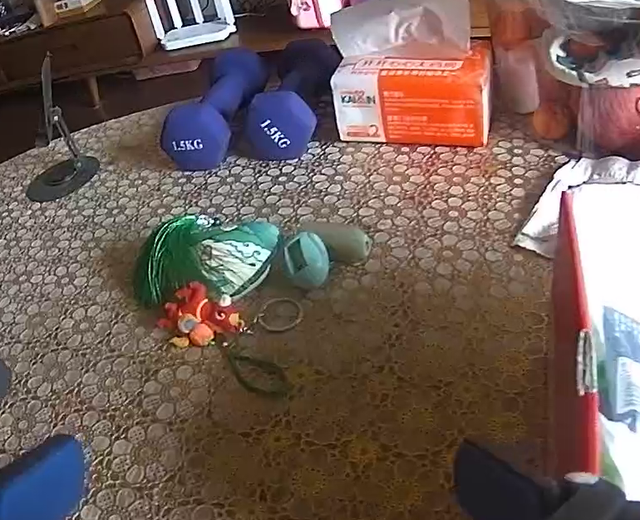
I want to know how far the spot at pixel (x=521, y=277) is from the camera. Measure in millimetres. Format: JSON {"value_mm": 388}
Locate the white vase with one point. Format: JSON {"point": null}
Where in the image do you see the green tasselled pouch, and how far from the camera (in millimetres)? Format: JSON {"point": [204, 261], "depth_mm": 395}
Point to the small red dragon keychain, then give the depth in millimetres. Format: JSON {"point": [199, 319], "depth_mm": 380}
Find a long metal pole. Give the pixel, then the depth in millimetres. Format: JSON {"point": null, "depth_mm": null}
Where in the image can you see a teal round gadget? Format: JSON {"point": [307, 258]}
